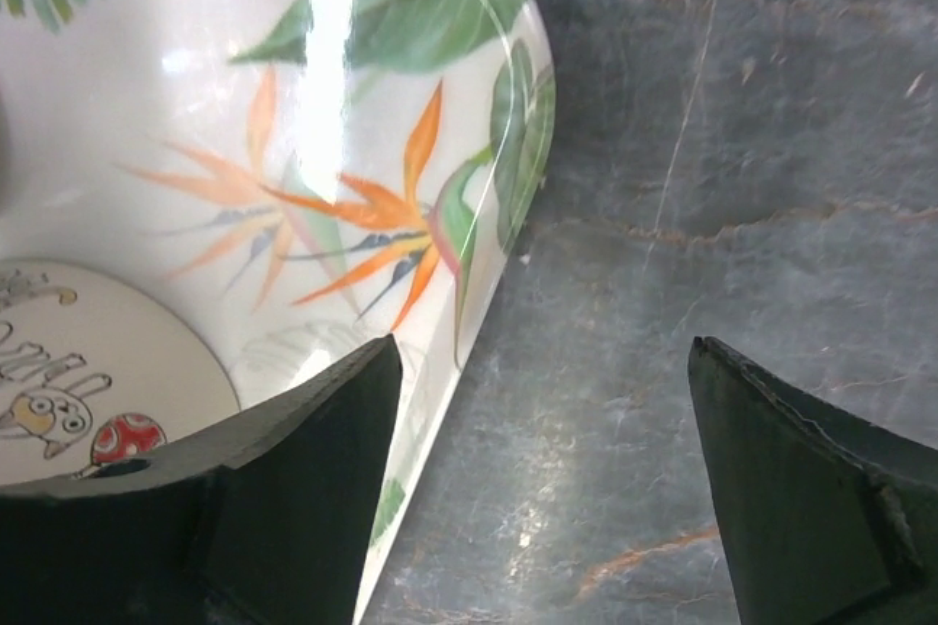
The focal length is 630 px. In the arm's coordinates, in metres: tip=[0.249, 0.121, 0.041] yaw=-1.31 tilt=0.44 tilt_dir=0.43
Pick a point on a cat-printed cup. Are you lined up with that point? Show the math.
Cat-printed cup: at (80, 379)
Where the gripper would land: (553, 282)
Offset right in the picture ≈ -0.117 m
Offset up in the picture ≈ -0.011 m
Picture right, in the arm's axes = (cos(yaw), sin(yaw)) = (cos(-1.31), sin(-1.31)) = (0.258, -0.966)
Picture up, in the arm's axes = (-sin(yaw), cos(yaw)) = (0.966, 0.258)
Move = offset right * picture right + offset up * picture up = -0.117 * (0.258, -0.966) + (-0.011) * (0.966, 0.258) = (-0.041, 0.110) m
Goal = tip + move = (0.249, 0.121) + (-0.041, 0.110) = (0.208, 0.231) m
Distance to move = sqrt((-0.041)^2 + 0.110^2) = 0.117 m
Lined up (within 0.02 m)? 0.117 >= 0.02, so no
